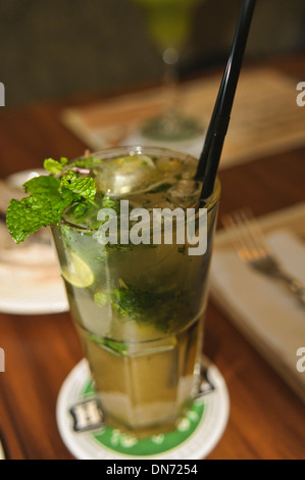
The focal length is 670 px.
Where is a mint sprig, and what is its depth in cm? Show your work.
Position in the image: (47, 200)
Edges: (8, 228), (88, 177)
Apparent span = √((88 − 8)² + (228 − 177)²) = 95 px
Physical span ≈ 4.6 cm
Distance from the camera = focal length × physical span ÷ apparent span = 670 × 4.6 ÷ 95 = 32.4 cm
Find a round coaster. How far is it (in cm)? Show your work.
Position in the image: (130, 447)
Edges: (58, 423), (225, 421)
Apparent span = √((225 − 58)² + (423 − 421)²) = 167 px
Physical span ≈ 9.5 cm
Distance from the camera = focal length × physical span ÷ apparent span = 670 × 9.5 ÷ 167 = 38.1 cm
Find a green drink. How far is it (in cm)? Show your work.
Position in the image: (131, 274)
Edges: (106, 151), (163, 431)
Apparent span = √((163 − 106)² + (431 − 151)²) = 286 px
Physical span ≈ 14.8 cm
Distance from the camera = focal length × physical span ÷ apparent span = 670 × 14.8 ÷ 286 = 34.7 cm
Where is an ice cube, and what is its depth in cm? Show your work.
Position in the image: (125, 175)
Edges: (95, 179), (156, 170)
Apparent span = √((156 − 95)² + (179 − 170)²) = 62 px
Physical span ≈ 3.4 cm
Distance from the camera = focal length × physical span ÷ apparent span = 670 × 3.4 ÷ 62 = 36.7 cm
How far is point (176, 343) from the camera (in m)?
0.371
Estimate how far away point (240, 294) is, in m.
0.446
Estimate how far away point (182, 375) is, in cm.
38.7
